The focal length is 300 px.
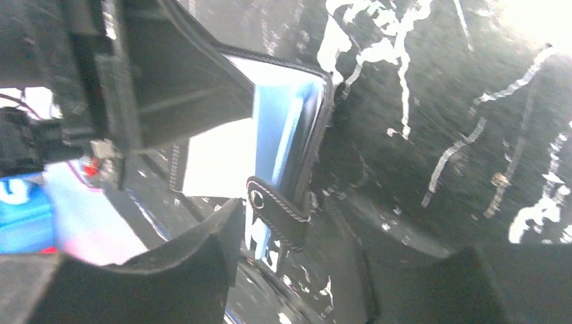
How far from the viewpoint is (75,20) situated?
109mm

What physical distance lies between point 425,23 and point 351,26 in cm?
4.0

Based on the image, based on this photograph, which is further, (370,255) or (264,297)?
(264,297)

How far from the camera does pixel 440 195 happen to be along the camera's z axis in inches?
6.22

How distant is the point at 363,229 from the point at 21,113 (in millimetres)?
445

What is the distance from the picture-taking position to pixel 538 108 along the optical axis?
126 millimetres

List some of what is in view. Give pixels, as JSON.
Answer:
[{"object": "pale sheet", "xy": [217, 164]}]

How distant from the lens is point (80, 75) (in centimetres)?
11.7

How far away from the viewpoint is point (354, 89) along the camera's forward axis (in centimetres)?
17.5

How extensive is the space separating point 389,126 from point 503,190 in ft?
0.20

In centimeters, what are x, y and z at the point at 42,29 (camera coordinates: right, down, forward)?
(-8.1, -4.4, 10.0)

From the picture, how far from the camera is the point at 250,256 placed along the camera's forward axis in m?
0.28

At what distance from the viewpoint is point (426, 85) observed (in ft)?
0.49

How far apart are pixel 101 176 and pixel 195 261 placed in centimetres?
46.4

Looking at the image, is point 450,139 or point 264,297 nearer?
point 450,139

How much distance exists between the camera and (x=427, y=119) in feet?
0.51

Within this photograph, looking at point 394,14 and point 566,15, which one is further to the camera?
point 394,14

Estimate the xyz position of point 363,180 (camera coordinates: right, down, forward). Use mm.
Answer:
(47, 11, 184)
